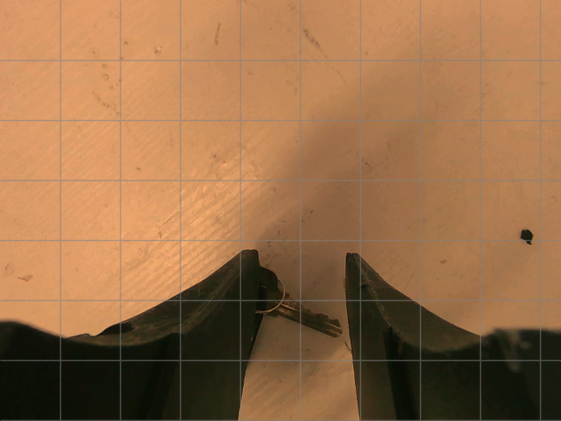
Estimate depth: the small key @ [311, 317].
approximately 15.9 centimetres
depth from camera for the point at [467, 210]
approximately 15.3 centimetres
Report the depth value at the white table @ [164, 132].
approximately 15.7 centimetres
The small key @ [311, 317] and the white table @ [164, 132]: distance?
approximately 9.7 centimetres
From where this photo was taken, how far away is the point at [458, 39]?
approximately 14.9 centimetres
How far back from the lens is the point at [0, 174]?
approximately 16.1 centimetres
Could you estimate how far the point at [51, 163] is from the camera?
approximately 16.0 centimetres
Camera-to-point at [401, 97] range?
approximately 15.1 centimetres
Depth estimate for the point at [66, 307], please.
approximately 16.4 centimetres
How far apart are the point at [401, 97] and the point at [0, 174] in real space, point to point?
approximately 16.5 centimetres
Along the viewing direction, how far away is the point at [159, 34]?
approximately 15.4 centimetres
